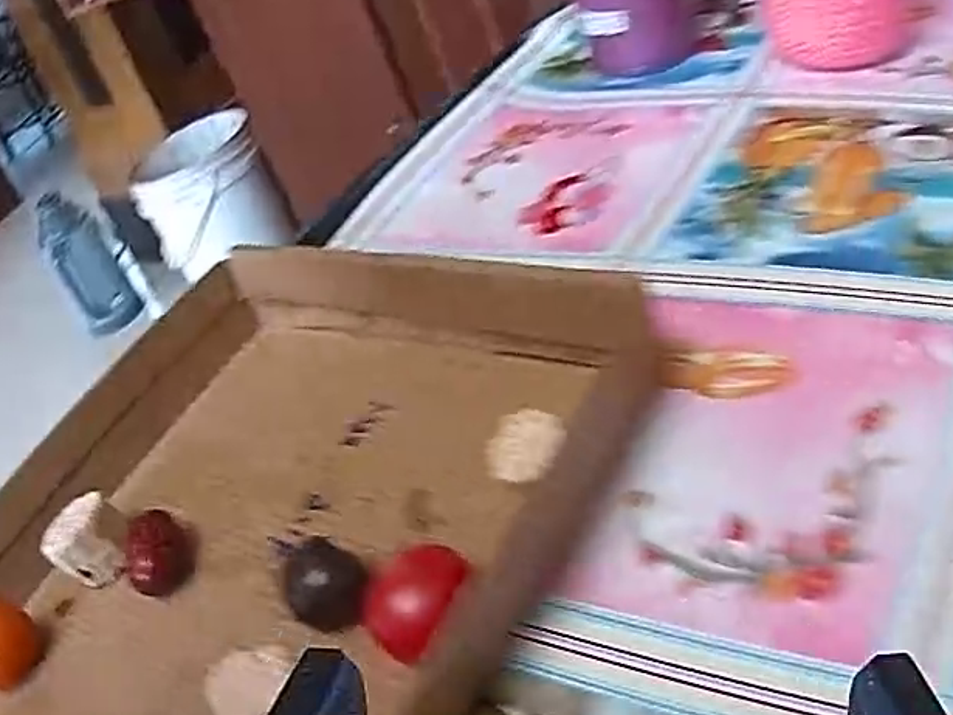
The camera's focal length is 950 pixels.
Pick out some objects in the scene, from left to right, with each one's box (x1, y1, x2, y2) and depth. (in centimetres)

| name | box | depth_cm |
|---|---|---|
| blue plastic jug | [36, 192, 144, 335] | 193.7 |
| dark round fruit | [124, 509, 194, 597] | 28.1 |
| white bucket | [130, 109, 296, 279] | 178.1 |
| dark round fruit | [280, 537, 369, 633] | 25.2 |
| red tomato | [361, 543, 473, 664] | 23.5 |
| beige round food piece | [487, 408, 566, 485] | 26.8 |

